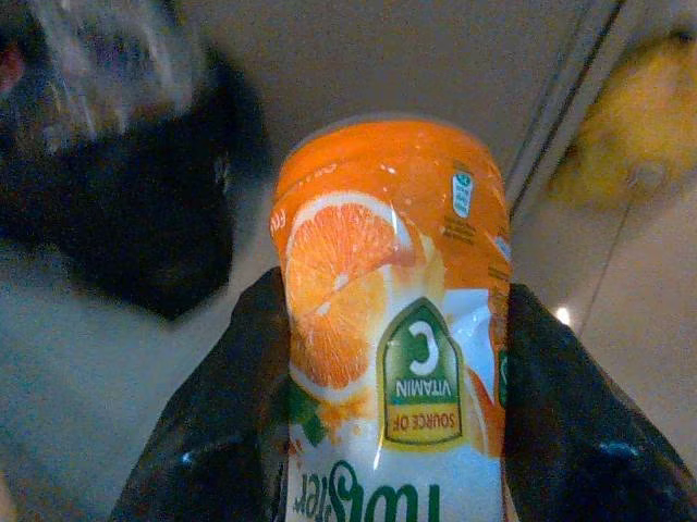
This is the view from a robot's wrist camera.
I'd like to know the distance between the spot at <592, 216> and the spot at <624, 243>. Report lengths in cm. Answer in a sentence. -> The 3D distance between the spot at <592, 216> and the spot at <624, 243> comes to 8.3 centimeters.
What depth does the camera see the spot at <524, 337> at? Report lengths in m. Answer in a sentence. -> The camera is separated from the spot at <524, 337> by 0.077 meters.
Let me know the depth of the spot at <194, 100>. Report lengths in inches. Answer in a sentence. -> The estimated depth of the spot at <194, 100> from the camera is 24.2 inches.
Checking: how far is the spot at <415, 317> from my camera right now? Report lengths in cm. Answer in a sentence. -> Looking through the camera, the spot at <415, 317> is about 7.1 centimeters away.
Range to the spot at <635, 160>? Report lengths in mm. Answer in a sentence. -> Seen from the camera, the spot at <635, 160> lies at a depth of 755 millimeters.
